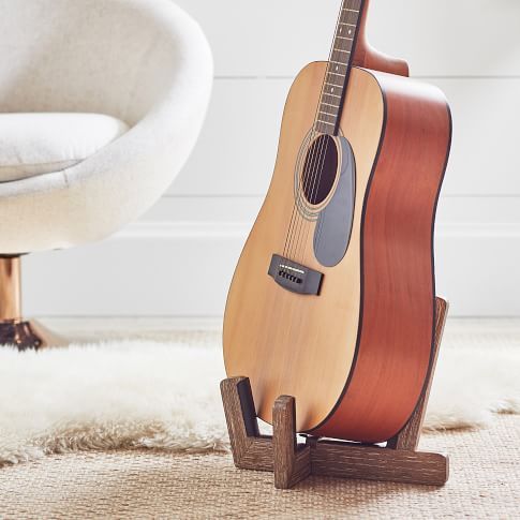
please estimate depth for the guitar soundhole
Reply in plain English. It's roughly 205 cm from the lens.
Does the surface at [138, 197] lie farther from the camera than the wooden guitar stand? yep
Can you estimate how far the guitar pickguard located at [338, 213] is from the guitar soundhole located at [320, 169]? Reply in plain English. Straight line: 9 cm.
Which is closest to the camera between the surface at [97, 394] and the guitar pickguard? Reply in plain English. The guitar pickguard is nearer the lens.
